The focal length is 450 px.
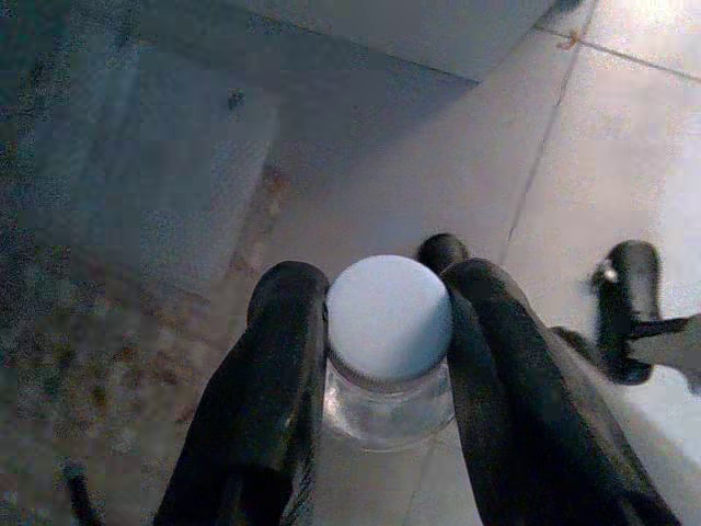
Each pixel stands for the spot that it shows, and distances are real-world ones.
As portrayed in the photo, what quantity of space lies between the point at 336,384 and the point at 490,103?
56.8cm

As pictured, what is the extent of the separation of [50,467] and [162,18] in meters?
0.67

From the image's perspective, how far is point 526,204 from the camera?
598 millimetres

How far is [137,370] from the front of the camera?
640mm

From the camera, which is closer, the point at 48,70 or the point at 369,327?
the point at 369,327

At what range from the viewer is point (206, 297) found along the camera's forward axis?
624 millimetres

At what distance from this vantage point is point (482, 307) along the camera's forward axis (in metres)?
0.08

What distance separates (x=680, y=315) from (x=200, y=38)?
0.75 m

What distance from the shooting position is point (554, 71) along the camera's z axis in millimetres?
579

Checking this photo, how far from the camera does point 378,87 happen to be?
1.917 ft

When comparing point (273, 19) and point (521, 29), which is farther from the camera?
point (273, 19)

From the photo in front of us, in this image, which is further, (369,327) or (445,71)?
(445,71)

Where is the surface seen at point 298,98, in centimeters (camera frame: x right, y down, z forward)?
(-7.5, -21.6, 59.2)

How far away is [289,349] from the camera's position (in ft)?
0.23

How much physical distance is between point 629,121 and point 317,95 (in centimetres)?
41.3

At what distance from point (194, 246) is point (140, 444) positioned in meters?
0.31

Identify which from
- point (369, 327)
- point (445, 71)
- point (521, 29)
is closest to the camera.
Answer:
point (369, 327)

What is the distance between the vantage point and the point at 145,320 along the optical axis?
2.072 feet

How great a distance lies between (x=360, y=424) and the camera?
0.11 m

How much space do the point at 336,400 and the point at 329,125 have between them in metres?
0.54

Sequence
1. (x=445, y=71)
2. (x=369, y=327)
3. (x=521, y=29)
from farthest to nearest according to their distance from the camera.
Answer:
(x=445, y=71) → (x=521, y=29) → (x=369, y=327)

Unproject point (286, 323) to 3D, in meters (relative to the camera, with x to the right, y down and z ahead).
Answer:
(-0.012, 0.011, 0.077)

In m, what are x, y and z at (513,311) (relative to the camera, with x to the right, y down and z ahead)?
(0.026, 0.008, 0.074)
